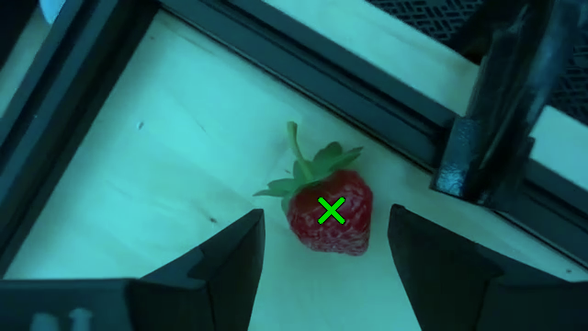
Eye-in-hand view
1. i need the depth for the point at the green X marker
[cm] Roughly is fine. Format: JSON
{"answer_cm": 10}
